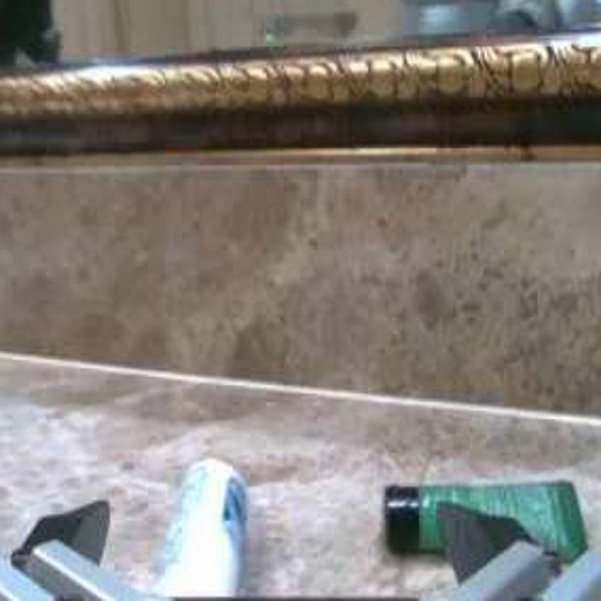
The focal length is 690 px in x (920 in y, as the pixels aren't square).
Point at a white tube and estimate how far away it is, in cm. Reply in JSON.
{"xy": [208, 521], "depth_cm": 33.6}
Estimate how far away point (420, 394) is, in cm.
46.5
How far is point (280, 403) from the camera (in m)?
0.487
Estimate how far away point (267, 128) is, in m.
0.450
